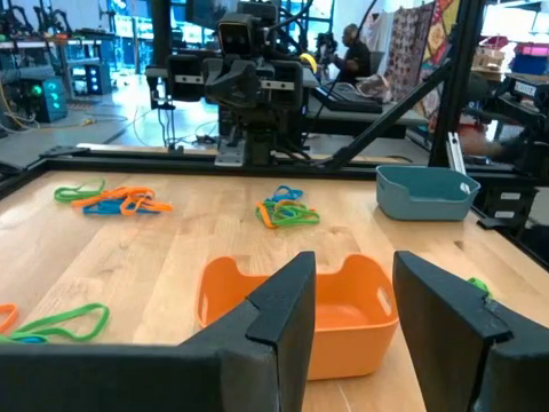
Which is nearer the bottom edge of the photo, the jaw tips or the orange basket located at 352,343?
The orange basket located at 352,343 is closer to the bottom edge than the jaw tips.
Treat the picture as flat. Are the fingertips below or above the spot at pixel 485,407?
The fingertips appear above the spot at pixel 485,407 in the picture.
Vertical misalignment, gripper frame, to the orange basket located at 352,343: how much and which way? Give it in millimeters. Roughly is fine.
Approximately 123 millimeters down.
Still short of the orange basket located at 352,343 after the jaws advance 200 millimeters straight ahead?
No.
